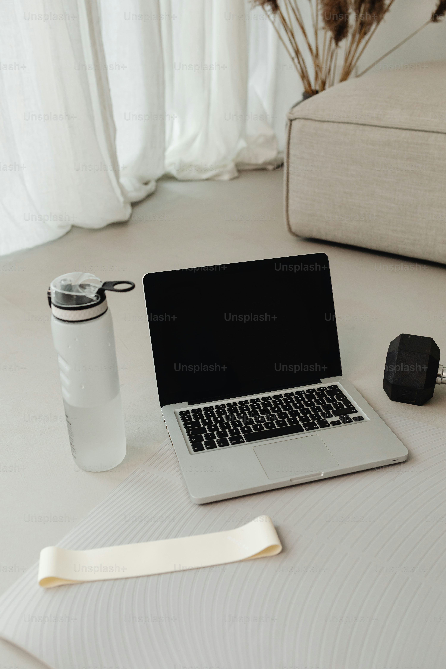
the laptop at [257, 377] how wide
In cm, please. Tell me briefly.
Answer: Width-wise, the laptop at [257, 377] comes in at 29.5 centimetres.
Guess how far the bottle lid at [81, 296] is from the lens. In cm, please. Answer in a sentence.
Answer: Along the camera's viewing axis, the bottle lid at [81, 296] is 108.5 centimetres out.
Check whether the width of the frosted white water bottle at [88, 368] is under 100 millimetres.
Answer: yes
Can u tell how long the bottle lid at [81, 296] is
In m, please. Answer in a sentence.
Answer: The span of the bottle lid at [81, 296] along its longest direction is 0.107 metres.
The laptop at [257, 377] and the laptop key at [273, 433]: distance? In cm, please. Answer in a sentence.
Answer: Between the laptop at [257, 377] and the laptop key at [273, 433], the distance is 11.5 centimetres.
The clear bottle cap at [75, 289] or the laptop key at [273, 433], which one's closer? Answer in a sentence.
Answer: Between the laptop key at [273, 433] and the clear bottle cap at [75, 289], the one more in the foreground is the clear bottle cap.
